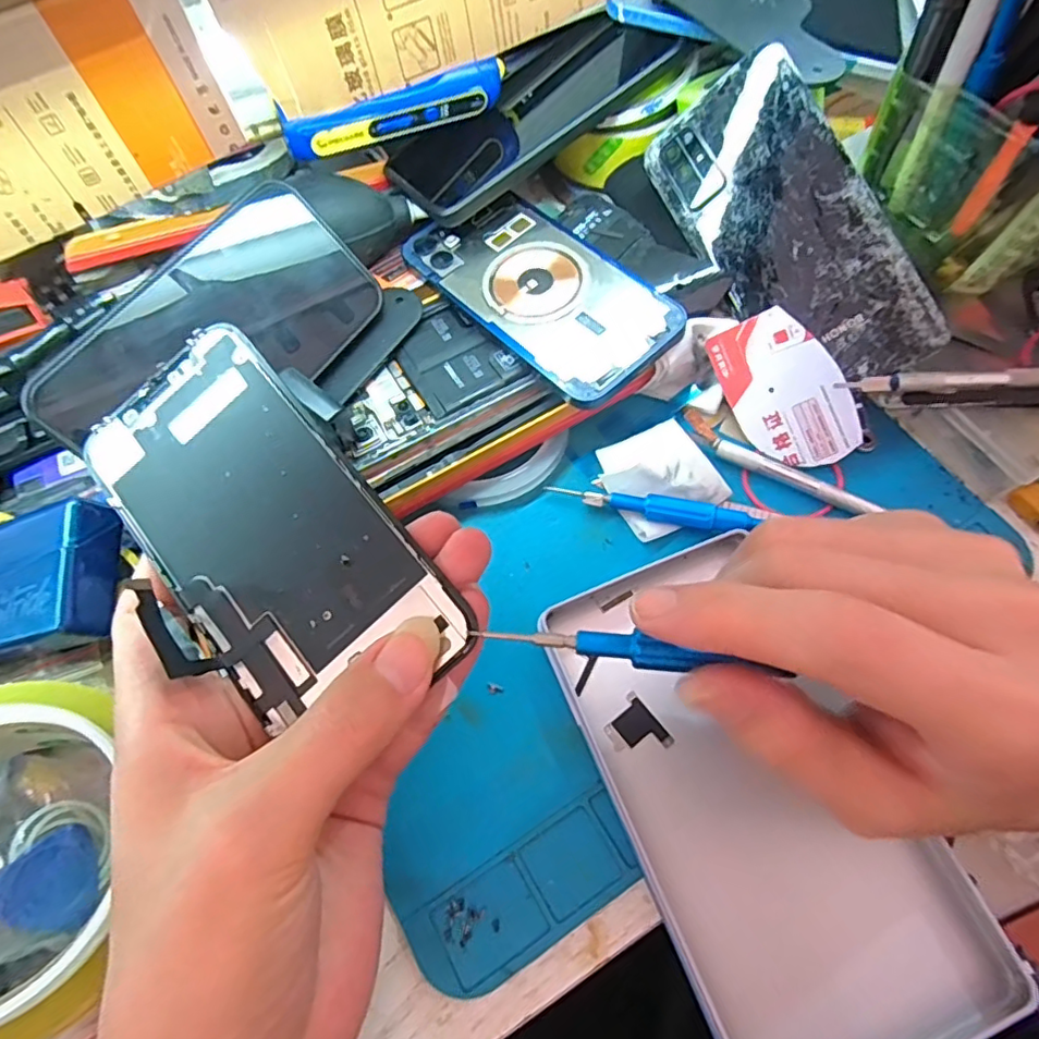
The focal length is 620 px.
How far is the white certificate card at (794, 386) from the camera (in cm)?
28.7
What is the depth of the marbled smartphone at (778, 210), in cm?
28.2
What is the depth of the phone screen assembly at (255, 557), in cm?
19.4
